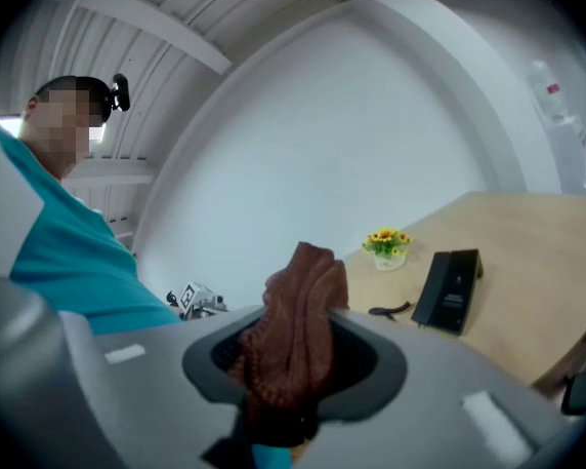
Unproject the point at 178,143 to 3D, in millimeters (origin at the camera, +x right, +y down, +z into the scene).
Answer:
(-1241, -992, 1315)

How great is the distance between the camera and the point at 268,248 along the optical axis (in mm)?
1295

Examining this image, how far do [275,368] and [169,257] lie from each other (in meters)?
2.620

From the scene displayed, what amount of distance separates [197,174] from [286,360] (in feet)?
5.919

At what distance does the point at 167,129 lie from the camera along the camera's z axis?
1328mm

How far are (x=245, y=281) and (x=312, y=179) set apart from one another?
3.778 ft

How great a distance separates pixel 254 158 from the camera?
1.159 m

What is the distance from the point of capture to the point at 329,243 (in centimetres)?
110.6

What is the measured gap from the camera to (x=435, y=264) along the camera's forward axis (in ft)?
1.033

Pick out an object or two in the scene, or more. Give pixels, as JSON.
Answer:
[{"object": "cloth", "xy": [296, 321]}]

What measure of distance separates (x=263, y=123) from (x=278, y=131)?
0.155 m

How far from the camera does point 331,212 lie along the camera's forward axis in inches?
41.40

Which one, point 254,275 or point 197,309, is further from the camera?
point 254,275

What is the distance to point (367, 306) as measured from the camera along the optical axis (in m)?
0.463

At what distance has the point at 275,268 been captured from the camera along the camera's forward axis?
1324 millimetres

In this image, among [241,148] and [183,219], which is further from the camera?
[183,219]

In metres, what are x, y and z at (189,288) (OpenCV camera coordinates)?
(-0.266, 0.139, 0.342)

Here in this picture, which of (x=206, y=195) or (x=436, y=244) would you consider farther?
(x=206, y=195)
